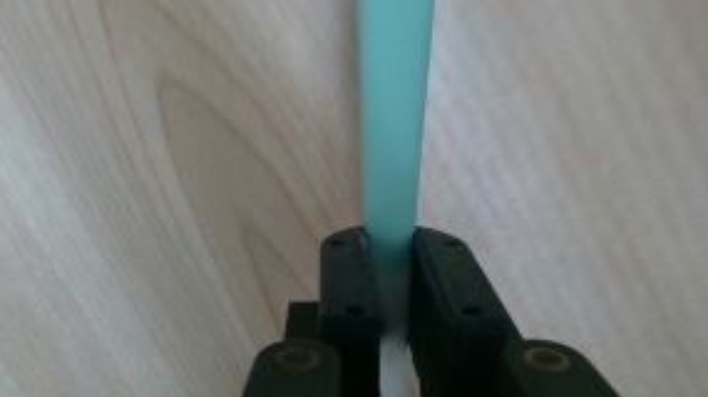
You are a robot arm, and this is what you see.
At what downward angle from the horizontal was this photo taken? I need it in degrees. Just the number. 85
